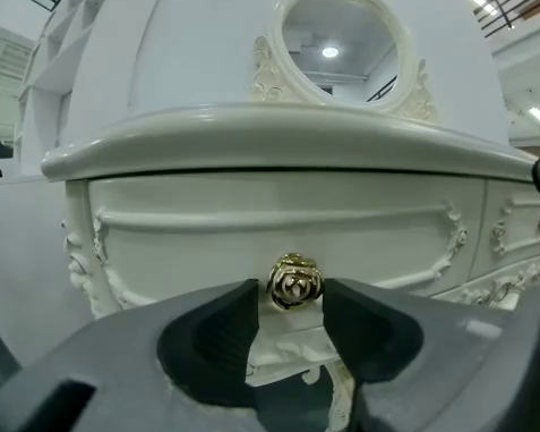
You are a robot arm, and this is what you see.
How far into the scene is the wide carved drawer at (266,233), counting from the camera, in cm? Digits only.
10.6
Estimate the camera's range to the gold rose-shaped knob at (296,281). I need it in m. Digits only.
0.098
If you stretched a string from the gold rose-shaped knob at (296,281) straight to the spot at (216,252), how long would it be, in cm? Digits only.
5.3
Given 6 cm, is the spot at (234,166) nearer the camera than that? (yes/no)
No
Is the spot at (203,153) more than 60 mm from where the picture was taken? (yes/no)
Yes
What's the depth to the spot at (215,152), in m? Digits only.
0.089
